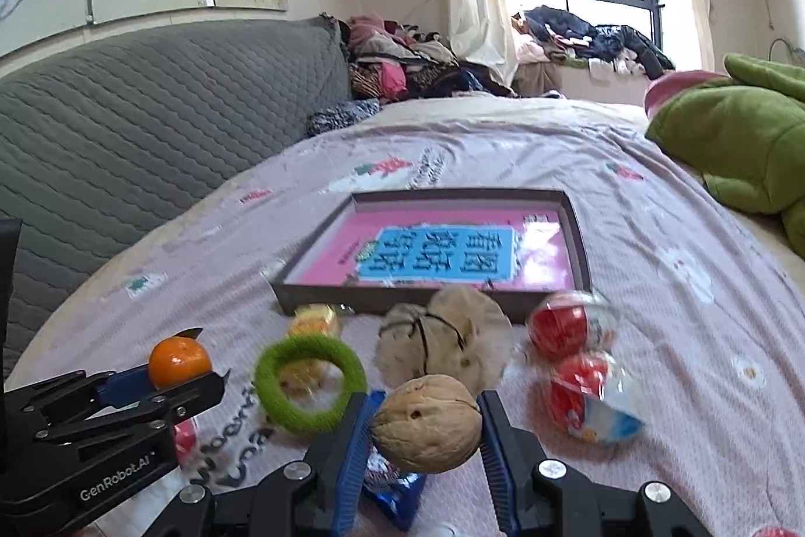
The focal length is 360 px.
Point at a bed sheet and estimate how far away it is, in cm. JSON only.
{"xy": [725, 403], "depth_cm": 17.9}
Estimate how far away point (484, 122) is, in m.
0.834
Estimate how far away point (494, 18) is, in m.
1.798
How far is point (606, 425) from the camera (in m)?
0.172
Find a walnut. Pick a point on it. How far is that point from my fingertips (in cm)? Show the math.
Where the fingertips would meet: pixel (429, 408), depth: about 12.9 cm
Walnut: pixel (427, 424), depth: about 9.7 cm
Forward = object depth - fingertip depth = 9.7 - 12.9 = -3.2 cm
Right of the fingertips: about -0.1 cm
Down from the fingertips: about -0.4 cm
Total distance = sqrt(forward^2 + right^2 + down^2) = sqrt((-3.2)^2 + (-0.1)^2 + (-0.4)^2) = 3.2 cm
